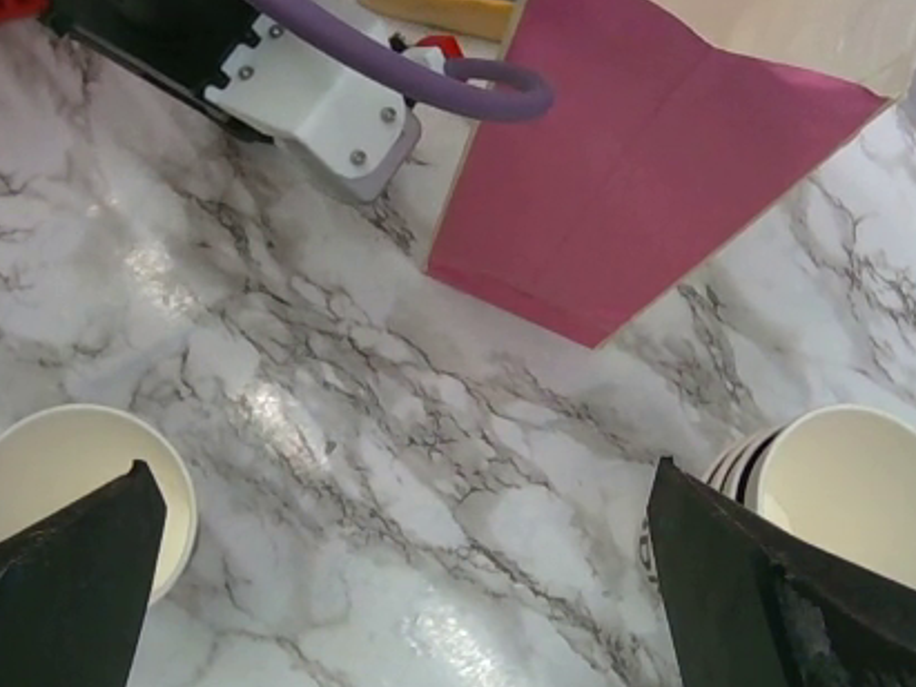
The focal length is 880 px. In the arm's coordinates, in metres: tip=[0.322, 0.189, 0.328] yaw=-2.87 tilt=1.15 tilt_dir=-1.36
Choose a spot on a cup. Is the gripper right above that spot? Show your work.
Cup: pixel (850, 480)
Spot straight below the gripper: (345, 586)
Error right in the image ≈ 0.192 m
Error up in the image ≈ 0.033 m
Image right, in the arm's axes = (cos(yaw), sin(yaw)) = (cos(-2.87), sin(-2.87)) = (-0.963, -0.268)
Image up, in the arm's axes = (-sin(yaw), cos(yaw)) = (0.268, -0.963)
Move = error right × image right + error up × image up = 0.192 × (-0.963, -0.268) + 0.033 × (0.268, -0.963) = (-0.176, -0.083) m
Goal = tip + move = (0.322, 0.189) + (-0.176, -0.083) = (0.146, 0.106) m
Distance to move = √((-0.176)² + (-0.083)²) = 0.195 m
Lined up (within 0.02 m)? 0.195 ≥ 0.02, so no
